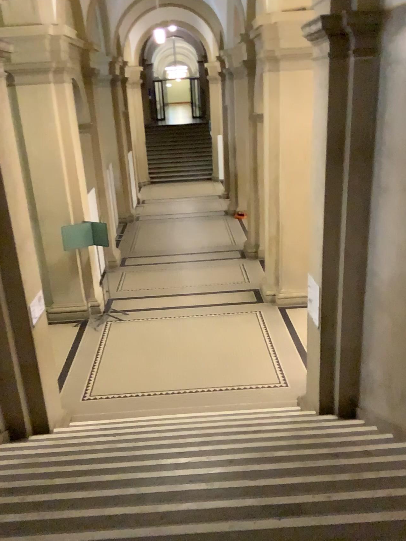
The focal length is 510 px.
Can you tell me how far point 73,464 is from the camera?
12.3 feet

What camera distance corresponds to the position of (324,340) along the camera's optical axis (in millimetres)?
4905

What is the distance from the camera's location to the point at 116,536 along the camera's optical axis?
91.4 inches

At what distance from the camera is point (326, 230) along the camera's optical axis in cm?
463

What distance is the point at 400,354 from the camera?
3.77m

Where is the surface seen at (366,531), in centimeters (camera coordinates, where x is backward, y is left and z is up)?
(-230, -74, -118)

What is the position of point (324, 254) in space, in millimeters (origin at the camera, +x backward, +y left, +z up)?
(-4699, -1118, 148)

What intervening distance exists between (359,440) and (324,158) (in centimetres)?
238

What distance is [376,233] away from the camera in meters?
4.25

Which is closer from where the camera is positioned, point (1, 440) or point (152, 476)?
point (152, 476)

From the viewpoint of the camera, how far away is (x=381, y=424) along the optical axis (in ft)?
14.1

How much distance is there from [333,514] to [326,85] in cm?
340

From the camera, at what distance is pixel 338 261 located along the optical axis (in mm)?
4681

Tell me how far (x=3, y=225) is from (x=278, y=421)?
315 cm

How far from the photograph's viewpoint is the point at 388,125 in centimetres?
390

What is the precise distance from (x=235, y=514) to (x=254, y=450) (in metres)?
1.33

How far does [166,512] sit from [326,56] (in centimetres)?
372

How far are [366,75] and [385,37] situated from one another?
1.15 ft

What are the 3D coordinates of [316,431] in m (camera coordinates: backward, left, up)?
(-4.33, -0.97, -1.37)
